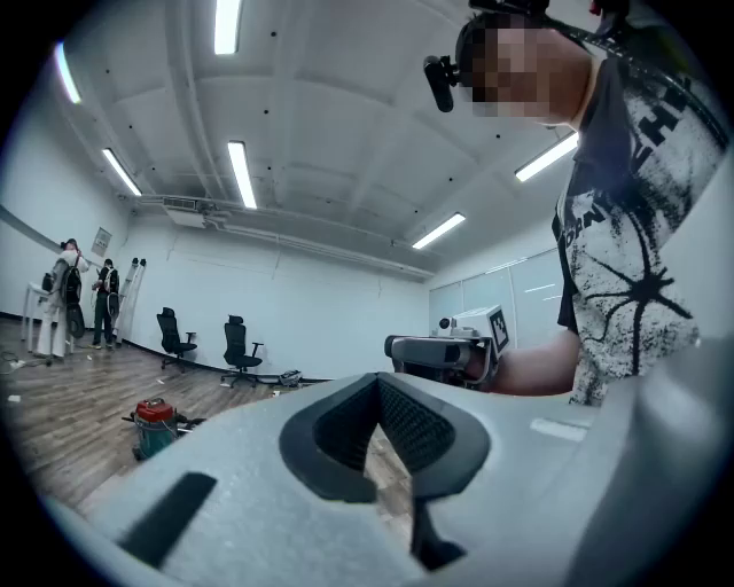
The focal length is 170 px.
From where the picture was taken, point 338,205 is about 142.5 inches away.
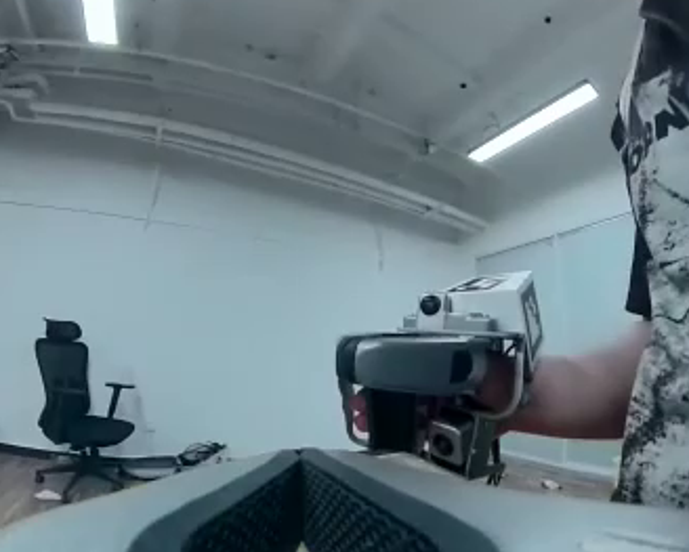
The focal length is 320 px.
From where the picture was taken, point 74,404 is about 62.4 inches away.
